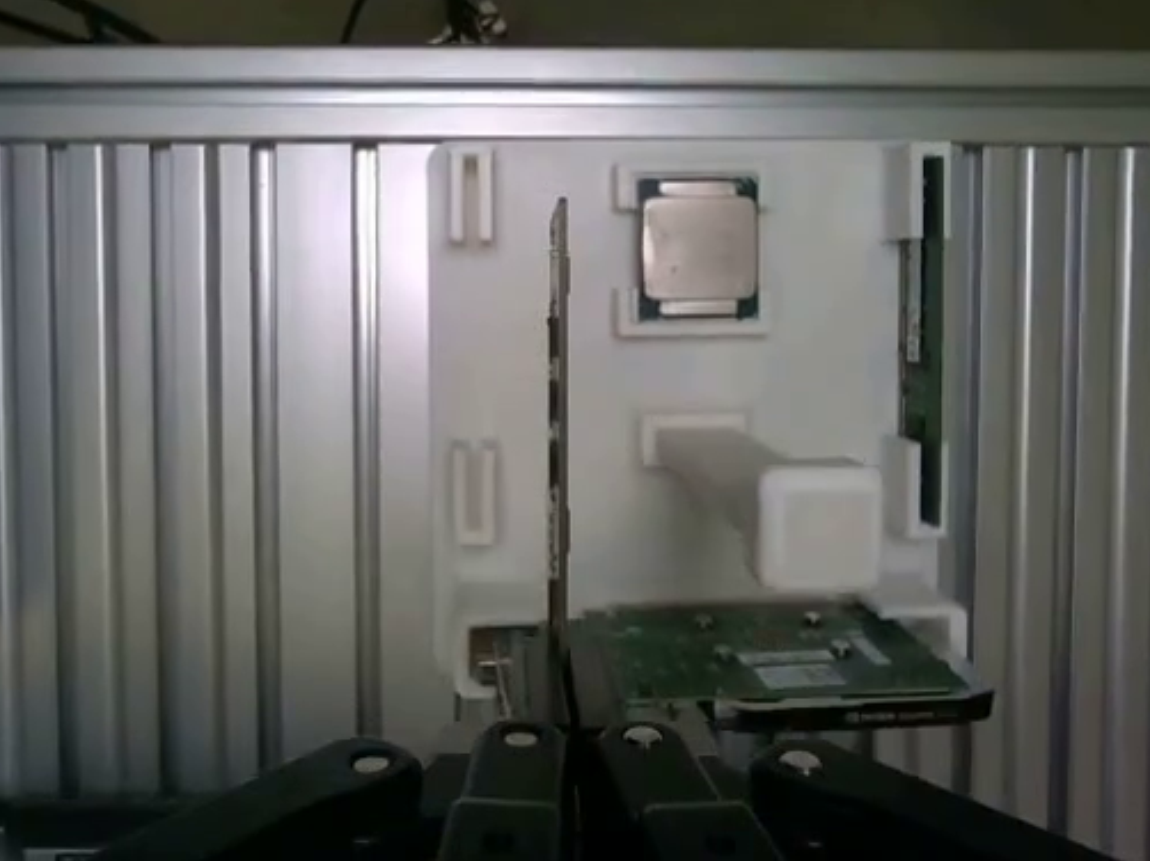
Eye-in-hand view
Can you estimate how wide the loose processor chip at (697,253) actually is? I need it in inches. About 1.7 in
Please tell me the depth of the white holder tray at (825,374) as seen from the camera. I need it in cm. About 33.8 cm
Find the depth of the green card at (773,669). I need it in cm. About 28.2 cm
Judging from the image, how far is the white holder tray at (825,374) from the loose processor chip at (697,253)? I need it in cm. About 6.9 cm
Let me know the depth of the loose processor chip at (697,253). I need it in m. About 0.324 m
